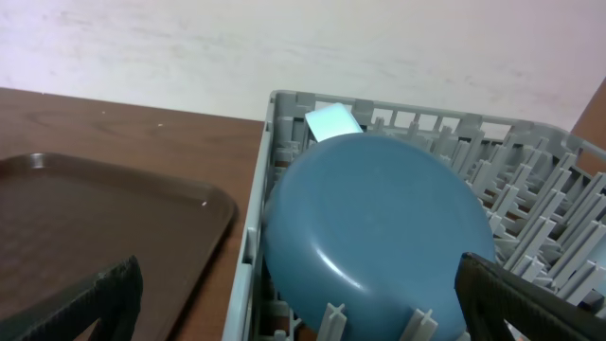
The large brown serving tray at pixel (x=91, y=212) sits 33 centimetres from the gripper's fingertips.
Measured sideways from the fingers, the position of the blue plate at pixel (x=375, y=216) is 5 centimetres right.
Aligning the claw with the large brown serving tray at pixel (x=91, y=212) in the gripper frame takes 23 centimetres left and 11 centimetres down.
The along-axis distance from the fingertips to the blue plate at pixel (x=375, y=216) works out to 12 centimetres.
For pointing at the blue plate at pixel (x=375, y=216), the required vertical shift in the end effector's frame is down.
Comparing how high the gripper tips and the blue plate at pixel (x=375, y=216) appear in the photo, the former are lower.
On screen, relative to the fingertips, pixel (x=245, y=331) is lower.
